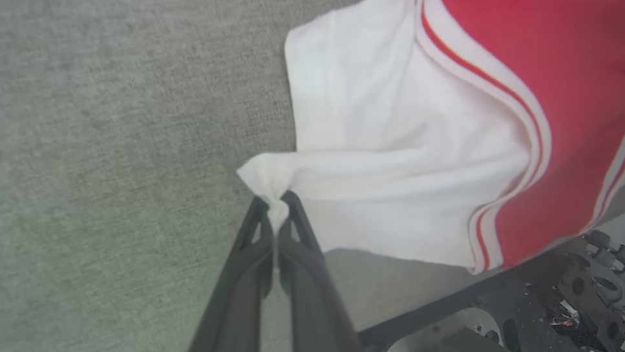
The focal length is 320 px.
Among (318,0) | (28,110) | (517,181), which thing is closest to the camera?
(28,110)

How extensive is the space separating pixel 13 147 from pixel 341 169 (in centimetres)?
11.2

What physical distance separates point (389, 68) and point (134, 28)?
93mm

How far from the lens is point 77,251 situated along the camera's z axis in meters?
0.103

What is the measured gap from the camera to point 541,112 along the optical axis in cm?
14.4

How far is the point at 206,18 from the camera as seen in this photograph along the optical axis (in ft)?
0.354

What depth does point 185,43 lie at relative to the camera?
10.7 cm

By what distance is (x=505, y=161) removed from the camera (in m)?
0.141

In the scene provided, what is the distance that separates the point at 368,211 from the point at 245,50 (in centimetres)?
7.9

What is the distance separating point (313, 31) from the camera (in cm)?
11.8

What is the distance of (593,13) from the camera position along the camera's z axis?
15.6cm

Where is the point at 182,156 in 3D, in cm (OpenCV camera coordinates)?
(-4.7, -0.7, 11.1)

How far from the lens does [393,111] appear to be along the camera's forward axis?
0.131m

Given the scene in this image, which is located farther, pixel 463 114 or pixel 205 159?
pixel 463 114

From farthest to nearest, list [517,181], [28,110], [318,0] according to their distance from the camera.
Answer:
[517,181] > [318,0] > [28,110]

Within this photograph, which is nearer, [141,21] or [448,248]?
[141,21]

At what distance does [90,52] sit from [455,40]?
13.6cm

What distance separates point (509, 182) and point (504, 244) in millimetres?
35

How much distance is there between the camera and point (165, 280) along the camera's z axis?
0.377 feet

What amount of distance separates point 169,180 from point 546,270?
52.8 centimetres

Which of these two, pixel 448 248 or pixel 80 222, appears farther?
pixel 448 248

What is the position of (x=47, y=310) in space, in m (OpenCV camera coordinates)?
(-0.094, 0.048, 0.102)

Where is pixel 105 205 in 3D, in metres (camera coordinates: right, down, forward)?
(-0.072, 0.010, 0.104)
